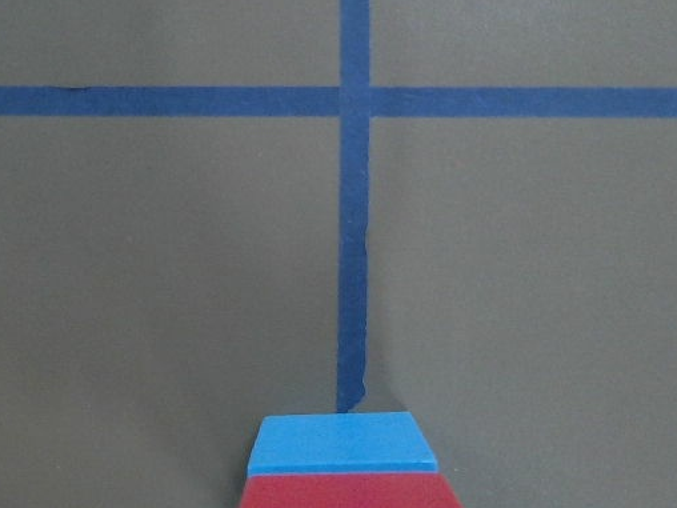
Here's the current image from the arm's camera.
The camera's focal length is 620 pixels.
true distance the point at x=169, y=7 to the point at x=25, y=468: 16 centimetres
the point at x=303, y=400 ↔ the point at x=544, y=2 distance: 16 centimetres
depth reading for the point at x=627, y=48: 21 centimetres
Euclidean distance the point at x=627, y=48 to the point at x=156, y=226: 17 centimetres
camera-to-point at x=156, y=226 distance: 21 centimetres
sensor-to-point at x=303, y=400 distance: 21 centimetres
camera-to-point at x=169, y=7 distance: 21 centimetres
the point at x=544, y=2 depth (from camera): 21 centimetres
